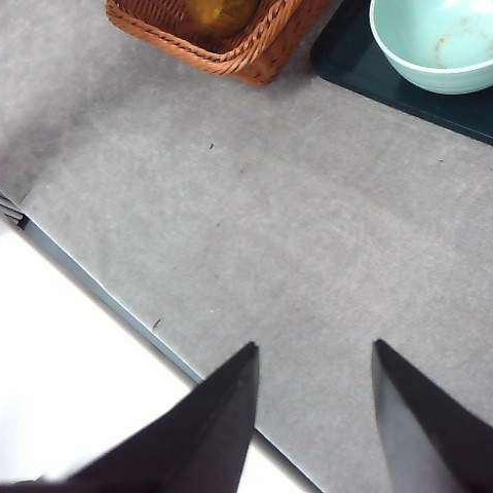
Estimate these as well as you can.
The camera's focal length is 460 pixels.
The mint-green bowl at (452, 46) stays where it is. Does the brownish-yellow fruit at (215, 17) need to be moved left or right to reach it?
Answer: right
Is it true that advancing the gripper 20 cm would make its fingertips undershoot the mint-green bowl at (452, 46)? (yes/no)
Answer: yes
